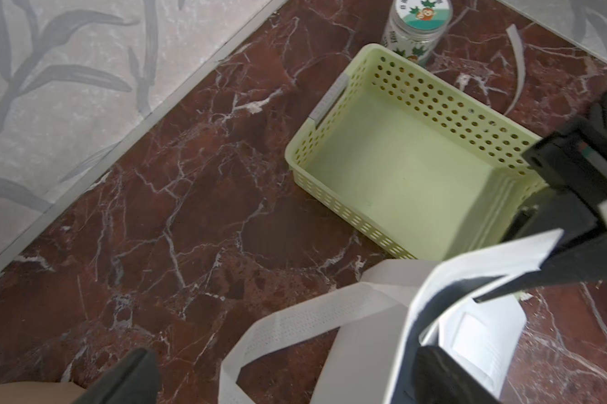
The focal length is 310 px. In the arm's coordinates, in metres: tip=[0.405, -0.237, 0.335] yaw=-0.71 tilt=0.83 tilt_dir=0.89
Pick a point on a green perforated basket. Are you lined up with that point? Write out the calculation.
Green perforated basket: pixel (402, 153)
Spot straight below the gripper: (290, 332)
Offset right in the image: about 0.169 m
Offset up in the image: about 0.223 m
Image right, in the arm's axes = (cos(yaw), sin(yaw)) = (cos(-0.71), sin(-0.71)) = (0.758, -0.652)
Image up, in the arm's axes = (-sin(yaw), cos(yaw)) = (0.652, 0.758)
Move = offset right * image right + offset up * image up = 0.169 * (0.758, -0.652) + 0.223 * (0.652, 0.758) = (0.273, 0.059) m
Goal = tip + move = (0.405, -0.237) + (0.273, 0.059) = (0.678, -0.178) m
Length of the move = sqrt(0.273^2 + 0.059^2) = 0.279 m
Lined up (within 0.02 m)? 0.279 >= 0.02, so no
